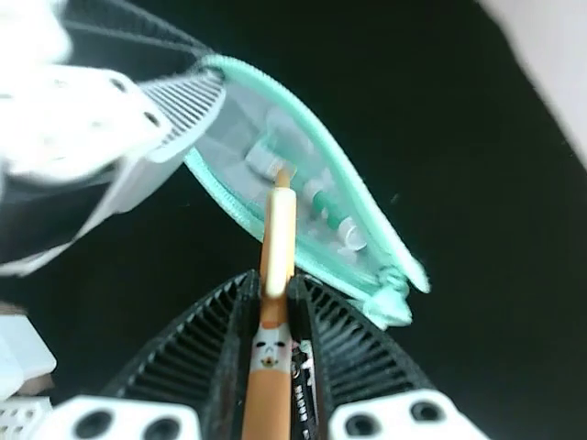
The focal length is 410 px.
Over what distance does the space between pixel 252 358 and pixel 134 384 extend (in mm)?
47

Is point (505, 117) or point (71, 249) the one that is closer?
point (71, 249)

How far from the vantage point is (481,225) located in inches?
14.91

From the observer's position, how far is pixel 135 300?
1.006 ft

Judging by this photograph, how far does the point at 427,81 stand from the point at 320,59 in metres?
0.109

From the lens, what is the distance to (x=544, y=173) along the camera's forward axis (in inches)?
15.89

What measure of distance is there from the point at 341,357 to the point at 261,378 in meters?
0.038

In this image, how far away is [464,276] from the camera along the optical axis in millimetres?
364

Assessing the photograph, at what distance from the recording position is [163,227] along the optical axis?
0.323 metres

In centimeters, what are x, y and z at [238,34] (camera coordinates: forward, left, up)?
(38.0, 6.0, 17.0)

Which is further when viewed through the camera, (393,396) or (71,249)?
(71,249)

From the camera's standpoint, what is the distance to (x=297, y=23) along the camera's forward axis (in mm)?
397

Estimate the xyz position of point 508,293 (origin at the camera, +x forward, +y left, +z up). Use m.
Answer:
(0.367, -0.181, -0.065)

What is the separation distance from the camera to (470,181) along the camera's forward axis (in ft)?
1.275

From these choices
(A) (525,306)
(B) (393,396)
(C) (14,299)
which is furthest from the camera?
(A) (525,306)

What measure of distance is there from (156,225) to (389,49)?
27.8cm

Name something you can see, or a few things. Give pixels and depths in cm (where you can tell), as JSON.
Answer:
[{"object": "open teal pouch", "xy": [321, 137]}, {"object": "tan pencil", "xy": [279, 228], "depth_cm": 14.9}]

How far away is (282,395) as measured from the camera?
0.120m
